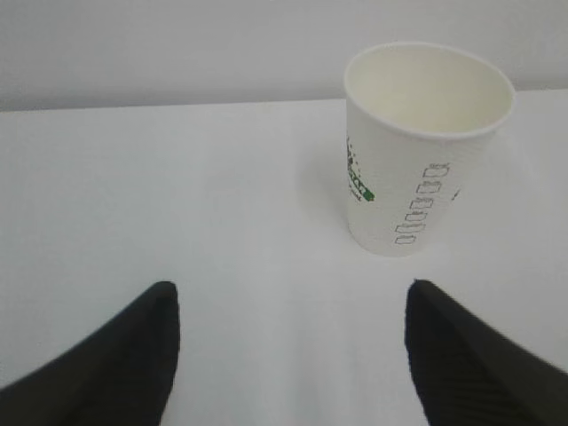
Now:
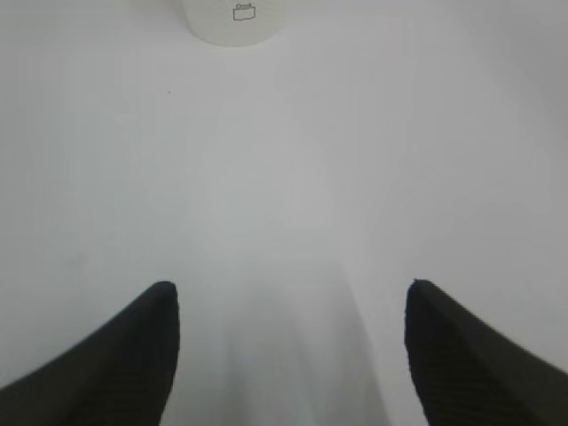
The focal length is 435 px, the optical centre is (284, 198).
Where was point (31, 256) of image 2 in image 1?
out of view
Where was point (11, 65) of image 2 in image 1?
[205, 254]
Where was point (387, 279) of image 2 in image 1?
out of view
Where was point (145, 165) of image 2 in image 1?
[315, 383]
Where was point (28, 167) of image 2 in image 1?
[221, 369]
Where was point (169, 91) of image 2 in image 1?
[332, 301]
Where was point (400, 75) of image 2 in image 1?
[547, 315]
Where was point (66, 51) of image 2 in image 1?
[248, 244]
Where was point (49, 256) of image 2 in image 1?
out of view
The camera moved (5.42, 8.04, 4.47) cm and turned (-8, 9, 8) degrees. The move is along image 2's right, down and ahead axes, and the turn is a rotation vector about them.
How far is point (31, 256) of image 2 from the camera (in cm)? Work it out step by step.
Same point in image 1: out of view, so can't triangulate
Estimated depth ≈ 17.3 cm
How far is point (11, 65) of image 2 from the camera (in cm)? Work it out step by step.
Same point in image 1: (205, 254)
Lens distortion: small
Without the rotation = (205, 254) rotated by (8, -9, -8) degrees = (138, 210)
Disparity in y = 210 - 65 = 145 px
Pixels from centre = 210 - 198 = 12 px
Depth = (focal length * move down - pixels from centre * move ahead) / disparity = (435 * 8.04 - 12 * 4.47) / 145 = (3497.4 - 53.64) / 145 = 3443.76 / 145 = 23.8 cm
